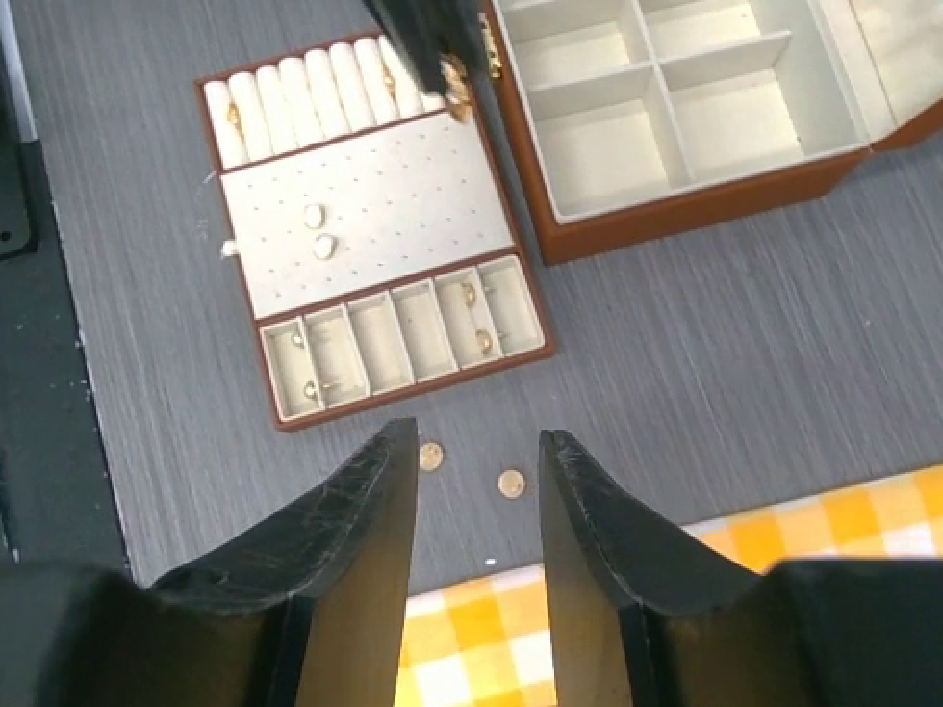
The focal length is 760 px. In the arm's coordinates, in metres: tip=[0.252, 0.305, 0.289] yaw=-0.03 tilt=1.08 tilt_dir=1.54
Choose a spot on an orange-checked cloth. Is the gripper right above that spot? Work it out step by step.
Orange-checked cloth: at (474, 655)
Going straight down, the gripper lands at: (479, 487)
Gap right in the image ≈ -0.002 m
Gap up in the image ≈ -0.087 m
Image right, in the arm's axes = (cos(yaw), sin(yaw)) = (cos(-0.03), sin(-0.03)) = (1.000, -0.030)
Image up, in the arm's axes = (-sin(yaw), cos(yaw)) = (0.030, 1.000)
Move = gap right × image right + gap up × image up = -0.002 × (1.000, -0.030) + (-0.087) × (0.030, 1.000) = (-0.005, -0.087) m
Goal = tip + move = (0.252, 0.305) + (-0.005, -0.087) = (0.247, 0.218) m
Length of the move = √((-0.005)² + (-0.087)²) = 0.087 m
Lined up (within 0.02 m)? 0.087 ≥ 0.02, so no
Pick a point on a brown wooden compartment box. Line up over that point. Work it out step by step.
Brown wooden compartment box: at (688, 93)
Going straight down, the gripper lands at: (479, 487)
Gap right in the image ≈ 0.122 m
Gap up in the image ≈ 0.231 m
Image right, in the arm's axes = (cos(yaw), sin(yaw)) = (cos(-0.03), sin(-0.03)) = (1.000, -0.030)
Image up, in the arm's axes = (-sin(yaw), cos(yaw)) = (0.030, 1.000)
Move = gap right × image right + gap up × image up = 0.122 × (1.000, -0.030) + 0.231 × (0.030, 1.000) = (0.129, 0.227) m
Goal = tip + move = (0.252, 0.305) + (0.129, 0.227) = (0.381, 0.532) m
Length of the move = √(0.129² + 0.227²) = 0.261 m
Lined up to begin with (within 0.02 m)? 0.261 ≥ 0.02, so no
